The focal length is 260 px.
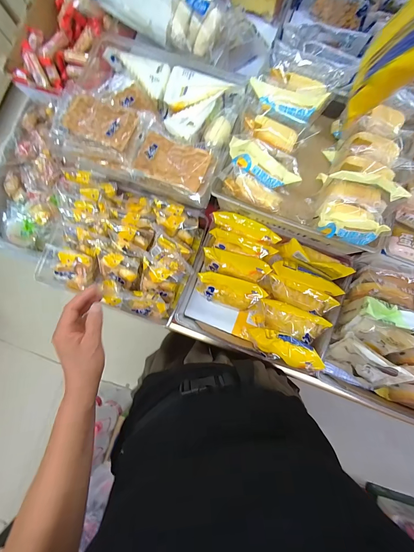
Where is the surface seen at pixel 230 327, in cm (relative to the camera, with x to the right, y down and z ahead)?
(5.1, 11.3, 56.7)

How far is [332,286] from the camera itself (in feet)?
1.658

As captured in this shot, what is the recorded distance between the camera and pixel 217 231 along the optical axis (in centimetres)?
51.9

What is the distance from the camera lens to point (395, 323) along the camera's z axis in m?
0.449

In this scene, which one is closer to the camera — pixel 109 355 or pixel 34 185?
pixel 34 185

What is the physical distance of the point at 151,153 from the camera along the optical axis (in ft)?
1.457

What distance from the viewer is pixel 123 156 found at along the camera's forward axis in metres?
0.441

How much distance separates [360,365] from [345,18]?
67.3 centimetres

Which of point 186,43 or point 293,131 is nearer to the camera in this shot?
point 293,131

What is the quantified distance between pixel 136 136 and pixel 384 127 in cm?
40.3

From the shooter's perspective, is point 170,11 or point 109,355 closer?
point 170,11

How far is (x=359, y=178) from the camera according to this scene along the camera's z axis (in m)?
0.389

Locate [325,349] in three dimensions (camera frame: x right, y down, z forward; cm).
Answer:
(23.6, 14.6, 51.6)

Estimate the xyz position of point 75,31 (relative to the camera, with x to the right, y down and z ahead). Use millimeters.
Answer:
(-335, -620, 658)

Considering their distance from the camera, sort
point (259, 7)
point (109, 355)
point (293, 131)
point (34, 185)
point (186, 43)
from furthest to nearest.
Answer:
point (109, 355) > point (34, 185) > point (259, 7) > point (186, 43) > point (293, 131)

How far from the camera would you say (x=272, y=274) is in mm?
518

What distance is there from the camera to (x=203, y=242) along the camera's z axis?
0.528 m

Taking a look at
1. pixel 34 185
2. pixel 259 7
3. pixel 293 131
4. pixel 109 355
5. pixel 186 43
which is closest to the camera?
pixel 293 131

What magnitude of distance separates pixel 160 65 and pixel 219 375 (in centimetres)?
56.8

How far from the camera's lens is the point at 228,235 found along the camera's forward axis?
0.519 m

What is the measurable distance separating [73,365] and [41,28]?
83.2cm

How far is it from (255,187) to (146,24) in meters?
0.373

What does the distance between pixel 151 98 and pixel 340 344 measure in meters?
0.600
